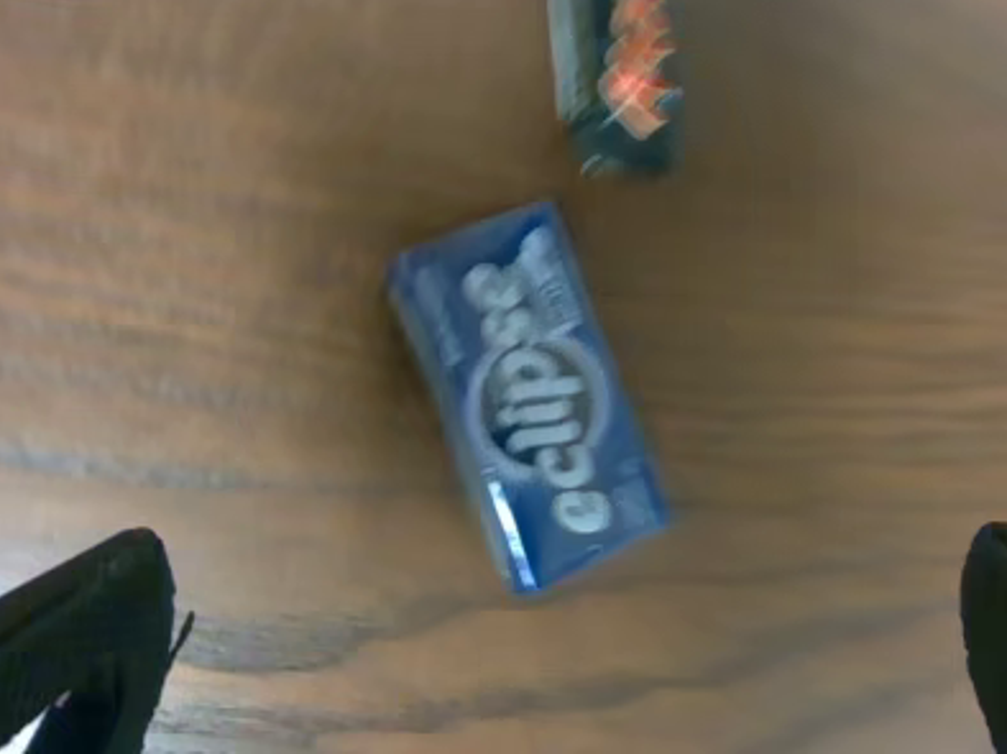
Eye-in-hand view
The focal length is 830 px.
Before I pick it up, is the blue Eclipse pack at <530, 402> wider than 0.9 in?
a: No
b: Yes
b
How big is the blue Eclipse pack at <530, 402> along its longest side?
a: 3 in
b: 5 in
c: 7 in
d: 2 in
a
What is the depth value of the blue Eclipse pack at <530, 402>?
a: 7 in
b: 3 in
a
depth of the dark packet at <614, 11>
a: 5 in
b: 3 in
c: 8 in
c
